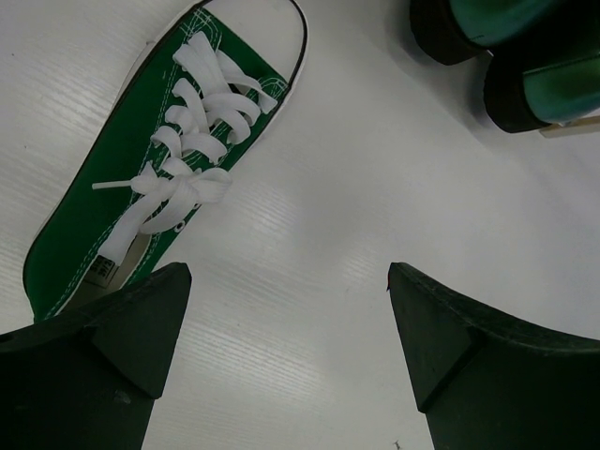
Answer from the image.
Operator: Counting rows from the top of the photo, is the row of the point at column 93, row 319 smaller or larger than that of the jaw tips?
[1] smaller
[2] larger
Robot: 2
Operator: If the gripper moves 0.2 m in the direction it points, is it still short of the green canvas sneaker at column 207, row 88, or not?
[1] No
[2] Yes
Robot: 1
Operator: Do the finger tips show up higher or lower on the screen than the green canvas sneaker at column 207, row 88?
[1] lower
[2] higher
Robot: 1
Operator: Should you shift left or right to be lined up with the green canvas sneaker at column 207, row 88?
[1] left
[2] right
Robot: 1
